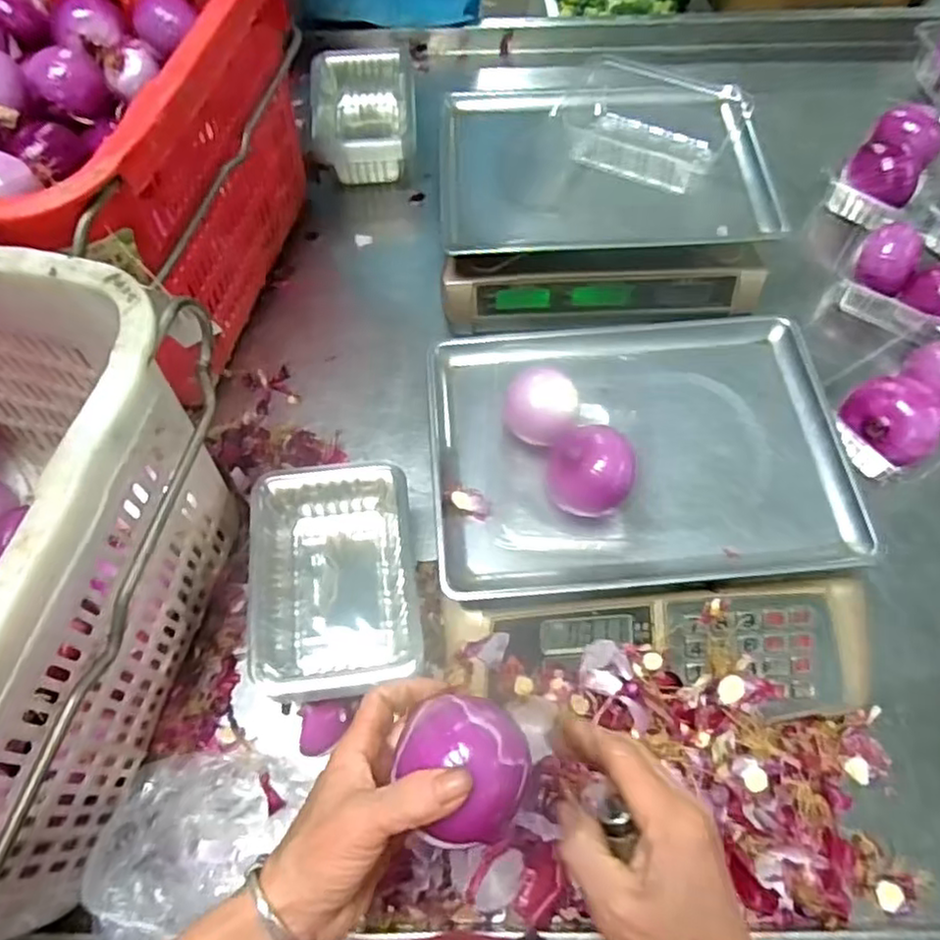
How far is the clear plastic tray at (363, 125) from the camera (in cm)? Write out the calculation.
Endpoints: (362, 49), (362, 186)
Actual span ≈ 17.4 cm
Span in pixels = 186 - 49 = 137 px
Focal length ≈ 680 px
Distance from the camera = focal length × actual span / span in pixels = 680 × 17.4 / 137 = 86.4 cm
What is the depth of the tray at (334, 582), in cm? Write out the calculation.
Endpoints: (336, 464), (336, 697)
Actual span ≈ 19.4 cm
Span in pixels = 697 - 464 = 233 px
Distance from the camera = focal length × actual span / span in pixels = 680 × 19.4 / 233 = 56.6 cm
